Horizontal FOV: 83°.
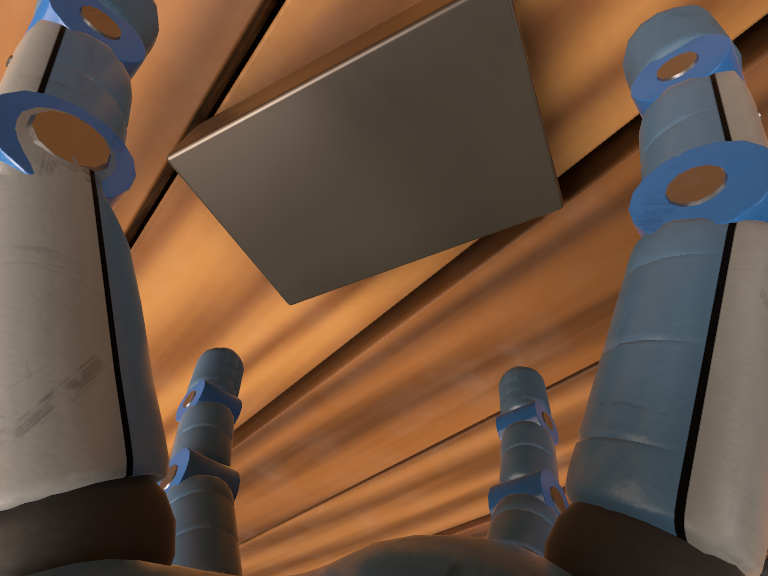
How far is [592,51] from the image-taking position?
175mm

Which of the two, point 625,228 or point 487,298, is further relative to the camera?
point 487,298

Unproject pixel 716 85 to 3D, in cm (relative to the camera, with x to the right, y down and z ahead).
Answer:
(5.4, -3.3, 7.1)

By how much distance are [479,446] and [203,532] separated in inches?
12.25

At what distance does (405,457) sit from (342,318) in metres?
0.172

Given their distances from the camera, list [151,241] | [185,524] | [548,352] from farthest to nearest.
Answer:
[548,352]
[151,241]
[185,524]

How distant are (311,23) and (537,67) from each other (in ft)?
0.306

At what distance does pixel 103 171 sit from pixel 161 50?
14.9cm

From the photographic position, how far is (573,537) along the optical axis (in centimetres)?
4.5

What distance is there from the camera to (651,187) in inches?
2.59

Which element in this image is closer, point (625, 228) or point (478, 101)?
point (478, 101)

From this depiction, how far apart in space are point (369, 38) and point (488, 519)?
476 mm

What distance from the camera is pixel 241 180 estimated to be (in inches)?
7.07

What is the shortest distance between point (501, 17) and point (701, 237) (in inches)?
4.57

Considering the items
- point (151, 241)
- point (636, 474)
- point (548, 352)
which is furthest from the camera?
point (548, 352)

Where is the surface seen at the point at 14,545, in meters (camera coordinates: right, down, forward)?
(-0.032, 0.022, 0.037)

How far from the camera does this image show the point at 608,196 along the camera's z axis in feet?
0.693

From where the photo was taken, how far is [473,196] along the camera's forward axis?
0.180 meters

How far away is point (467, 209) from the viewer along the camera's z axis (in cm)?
18.5

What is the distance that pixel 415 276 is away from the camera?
0.255 meters

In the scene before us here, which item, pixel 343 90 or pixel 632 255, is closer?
pixel 632 255

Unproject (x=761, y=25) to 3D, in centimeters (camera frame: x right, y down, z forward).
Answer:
(15.5, -10.8, 17.8)

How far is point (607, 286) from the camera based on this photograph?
0.248m
